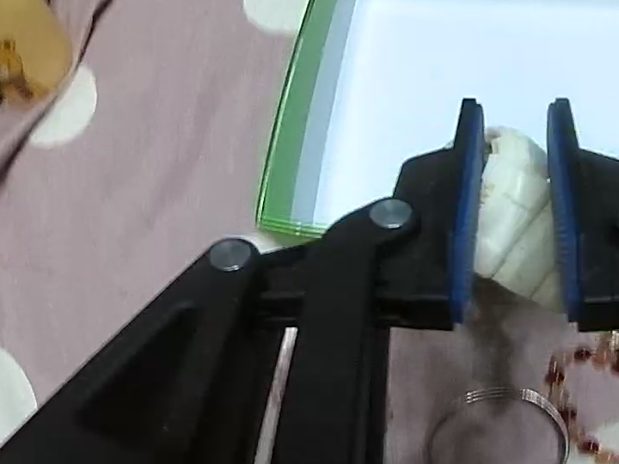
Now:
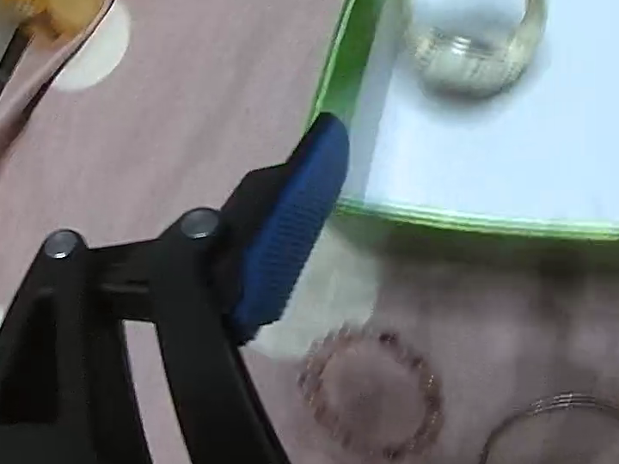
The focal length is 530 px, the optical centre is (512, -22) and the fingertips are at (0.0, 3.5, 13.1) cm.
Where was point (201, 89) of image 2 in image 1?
[166, 141]
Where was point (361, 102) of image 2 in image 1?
[305, 149]
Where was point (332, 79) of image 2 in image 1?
[281, 132]
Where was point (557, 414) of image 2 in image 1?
[486, 405]
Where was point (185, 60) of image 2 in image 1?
[149, 116]
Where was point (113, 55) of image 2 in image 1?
[83, 113]
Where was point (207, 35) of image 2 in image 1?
[167, 94]
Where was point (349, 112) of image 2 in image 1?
[296, 157]
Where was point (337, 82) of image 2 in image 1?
[285, 134]
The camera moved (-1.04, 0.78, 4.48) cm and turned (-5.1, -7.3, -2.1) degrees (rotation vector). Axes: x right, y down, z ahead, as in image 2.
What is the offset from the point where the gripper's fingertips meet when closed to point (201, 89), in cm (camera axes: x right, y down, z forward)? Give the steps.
Match in image 1: (166, 141)
Lens distortion: too large to triangulate
Estimated depth ≈ 22.8 cm
Right of the camera ≈ -15.6 cm
Down from the camera ≈ 5.6 cm
Offset = (right, down, depth) - fingertips = (-15.6, 5.6, 22.8) - (0.0, 3.5, 13.1) = (-15.6, 2.1, 9.7) cm
If I closed now, would that point be between the fingertips? no
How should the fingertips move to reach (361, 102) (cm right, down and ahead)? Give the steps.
Match in image 1: (305, 149)
Lens distortion: too large to triangulate
Estimated depth ≈ 19.3 cm
Right of the camera ≈ -5.8 cm
Down from the camera ≈ 4.7 cm
Offset = (right, down, depth) - fingertips = (-5.8, 4.7, 19.3) - (0.0, 3.5, 13.1) = (-5.8, 1.2, 6.2) cm
If I closed now, would that point be between the fingertips? no
